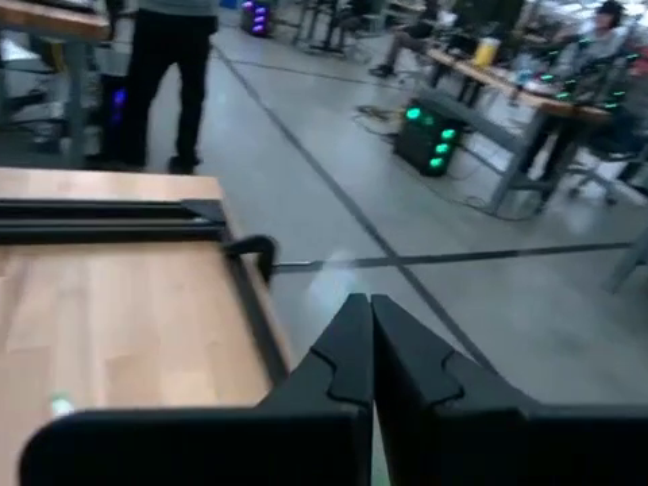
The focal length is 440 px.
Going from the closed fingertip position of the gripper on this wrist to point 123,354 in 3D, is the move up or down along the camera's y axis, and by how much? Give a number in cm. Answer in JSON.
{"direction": "down", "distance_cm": 9.1}

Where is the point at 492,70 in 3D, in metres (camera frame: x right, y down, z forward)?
(1.217, -1.243, 3.108)

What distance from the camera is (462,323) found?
1.965m

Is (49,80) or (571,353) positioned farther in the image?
(49,80)

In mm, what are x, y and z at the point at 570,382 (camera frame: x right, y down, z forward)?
(1037, 587, 1811)

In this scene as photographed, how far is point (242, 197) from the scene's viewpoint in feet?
7.957

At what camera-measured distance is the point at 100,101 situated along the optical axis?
2174mm

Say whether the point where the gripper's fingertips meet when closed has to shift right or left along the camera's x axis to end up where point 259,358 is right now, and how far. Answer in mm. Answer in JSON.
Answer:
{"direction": "left", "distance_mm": 80}

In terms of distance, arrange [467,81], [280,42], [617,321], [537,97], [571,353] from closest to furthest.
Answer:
[571,353] < [617,321] < [537,97] < [467,81] < [280,42]

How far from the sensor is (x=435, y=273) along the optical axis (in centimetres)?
225.1

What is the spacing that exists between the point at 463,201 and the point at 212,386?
297.1 centimetres

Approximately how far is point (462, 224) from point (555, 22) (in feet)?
6.338

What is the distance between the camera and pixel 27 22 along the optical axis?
1388 millimetres

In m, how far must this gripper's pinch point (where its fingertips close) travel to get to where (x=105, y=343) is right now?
0.402

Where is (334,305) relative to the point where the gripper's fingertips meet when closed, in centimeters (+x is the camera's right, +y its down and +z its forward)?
(3.2, 24.7, 174.6)

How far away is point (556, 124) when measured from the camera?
3.083 meters

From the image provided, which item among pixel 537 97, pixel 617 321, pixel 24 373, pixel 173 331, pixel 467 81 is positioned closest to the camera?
pixel 24 373

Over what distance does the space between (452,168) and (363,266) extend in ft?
6.270

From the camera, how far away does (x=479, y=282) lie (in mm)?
2287

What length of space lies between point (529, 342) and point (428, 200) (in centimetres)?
128.9

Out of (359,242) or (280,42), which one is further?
(280,42)

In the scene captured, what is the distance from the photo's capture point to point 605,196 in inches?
163.77

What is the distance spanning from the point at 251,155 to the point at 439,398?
2950 millimetres

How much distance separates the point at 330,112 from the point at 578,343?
289.8 centimetres

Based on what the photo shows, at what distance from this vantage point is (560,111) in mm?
2774

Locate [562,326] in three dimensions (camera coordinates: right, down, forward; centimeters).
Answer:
(118.9, 41.3, 214.7)

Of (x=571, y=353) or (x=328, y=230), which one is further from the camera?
(x=328, y=230)
